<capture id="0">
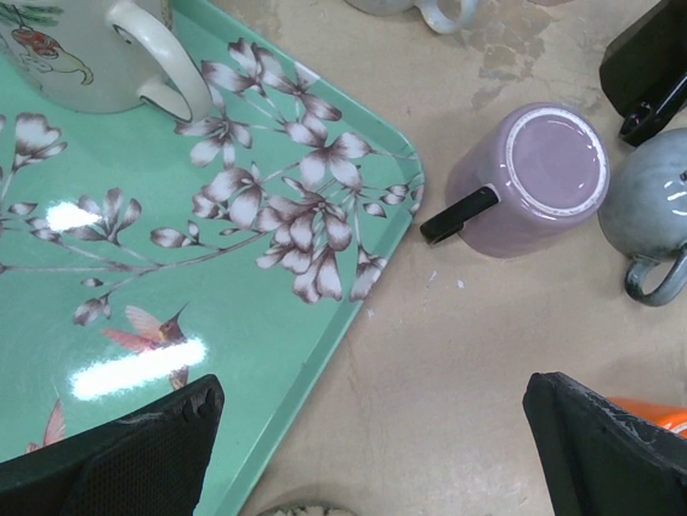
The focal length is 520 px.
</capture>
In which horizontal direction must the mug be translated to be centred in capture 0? Left.
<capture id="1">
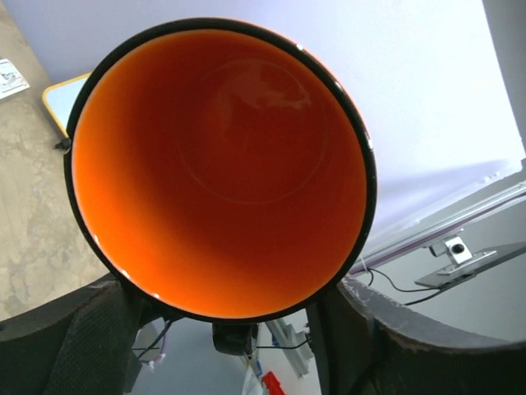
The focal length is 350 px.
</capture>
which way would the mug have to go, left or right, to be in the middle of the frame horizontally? Right.
